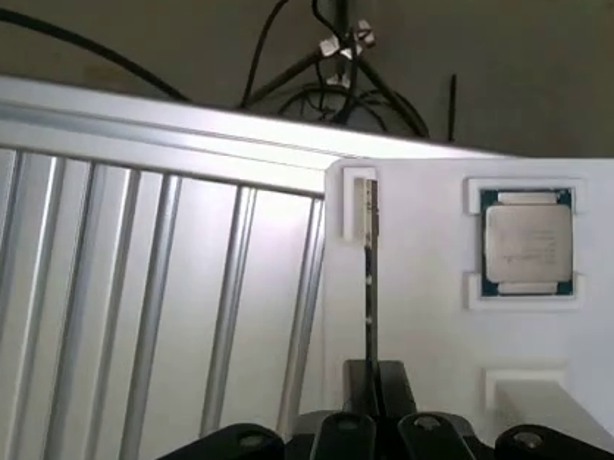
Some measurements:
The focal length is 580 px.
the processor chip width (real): 4.3 cm
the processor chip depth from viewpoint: 28.0 cm
